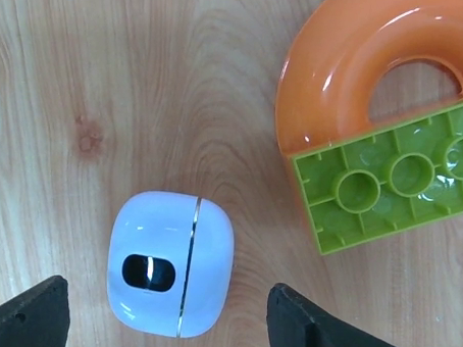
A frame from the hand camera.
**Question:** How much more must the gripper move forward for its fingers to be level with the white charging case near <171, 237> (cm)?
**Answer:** ~1.4 centimetres.

